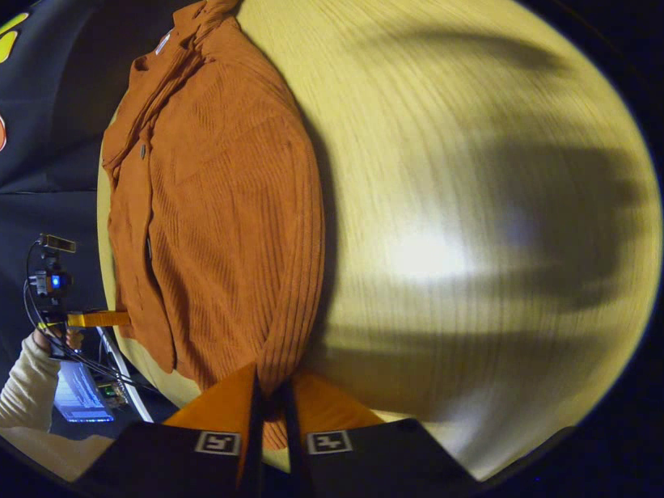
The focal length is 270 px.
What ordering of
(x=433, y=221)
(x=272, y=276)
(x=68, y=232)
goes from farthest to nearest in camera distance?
(x=68, y=232) > (x=272, y=276) > (x=433, y=221)

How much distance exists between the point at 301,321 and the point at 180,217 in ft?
0.454

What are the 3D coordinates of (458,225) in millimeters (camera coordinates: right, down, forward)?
(45, -9, 85)

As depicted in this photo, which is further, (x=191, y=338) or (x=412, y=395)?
(x=191, y=338)

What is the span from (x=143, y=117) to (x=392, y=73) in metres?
0.288

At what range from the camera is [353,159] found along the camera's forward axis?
104 mm

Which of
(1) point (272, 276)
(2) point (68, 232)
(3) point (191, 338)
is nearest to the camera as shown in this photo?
(1) point (272, 276)

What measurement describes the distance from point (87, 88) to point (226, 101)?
55.1cm

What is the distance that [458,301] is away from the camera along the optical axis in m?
0.086

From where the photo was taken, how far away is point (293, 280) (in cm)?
11.0

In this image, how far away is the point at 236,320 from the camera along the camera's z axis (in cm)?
14.2

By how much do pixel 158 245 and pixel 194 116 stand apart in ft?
0.442

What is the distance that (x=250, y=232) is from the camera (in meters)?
0.131

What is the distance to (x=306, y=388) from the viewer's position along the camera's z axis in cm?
10.2

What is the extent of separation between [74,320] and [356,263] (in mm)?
456

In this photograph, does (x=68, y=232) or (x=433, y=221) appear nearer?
(x=433, y=221)

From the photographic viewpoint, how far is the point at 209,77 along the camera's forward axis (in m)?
0.155

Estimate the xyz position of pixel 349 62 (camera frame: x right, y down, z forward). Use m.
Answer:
(0.015, -0.102, 0.096)

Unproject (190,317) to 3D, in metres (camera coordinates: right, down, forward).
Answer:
(-0.105, 0.060, 0.169)

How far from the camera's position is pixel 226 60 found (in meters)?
0.133

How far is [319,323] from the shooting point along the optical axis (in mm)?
121

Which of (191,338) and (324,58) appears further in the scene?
(191,338)

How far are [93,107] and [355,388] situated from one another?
80.3 centimetres
